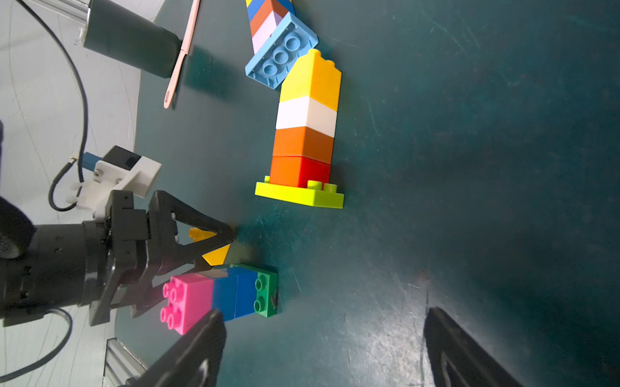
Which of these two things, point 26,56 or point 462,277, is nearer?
point 462,277

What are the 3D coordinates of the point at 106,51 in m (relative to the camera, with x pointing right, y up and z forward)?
(-0.332, 0.216, 0.404)

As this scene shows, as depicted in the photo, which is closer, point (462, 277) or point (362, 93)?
point (462, 277)

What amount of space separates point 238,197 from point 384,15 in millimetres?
205

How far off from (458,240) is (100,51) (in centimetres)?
55.3

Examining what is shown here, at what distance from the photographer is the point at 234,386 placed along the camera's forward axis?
23.7 cm

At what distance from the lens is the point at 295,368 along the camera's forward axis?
0.189 m

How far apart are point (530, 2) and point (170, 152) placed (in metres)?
0.476

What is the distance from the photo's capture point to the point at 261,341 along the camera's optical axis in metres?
0.219

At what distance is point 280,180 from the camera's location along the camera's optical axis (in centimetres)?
17.7

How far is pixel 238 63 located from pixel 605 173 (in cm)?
32.8

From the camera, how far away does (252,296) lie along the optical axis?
0.210 m

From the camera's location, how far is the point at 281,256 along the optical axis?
0.214m

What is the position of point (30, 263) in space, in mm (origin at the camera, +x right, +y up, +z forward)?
(-185, -43, 169)

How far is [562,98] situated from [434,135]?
0.053m

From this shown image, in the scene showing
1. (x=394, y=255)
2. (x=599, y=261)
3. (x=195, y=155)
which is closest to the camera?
(x=599, y=261)

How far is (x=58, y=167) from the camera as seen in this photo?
0.566 metres

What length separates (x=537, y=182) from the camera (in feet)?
0.349

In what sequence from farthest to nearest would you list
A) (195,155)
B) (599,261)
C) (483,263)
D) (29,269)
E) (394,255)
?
1. (195,155)
2. (29,269)
3. (394,255)
4. (483,263)
5. (599,261)

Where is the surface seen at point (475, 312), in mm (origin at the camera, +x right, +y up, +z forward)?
(80, -54, 117)

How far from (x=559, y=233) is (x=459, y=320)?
0.057 metres

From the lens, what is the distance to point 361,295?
159mm

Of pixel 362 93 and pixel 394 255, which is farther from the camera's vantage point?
pixel 362 93
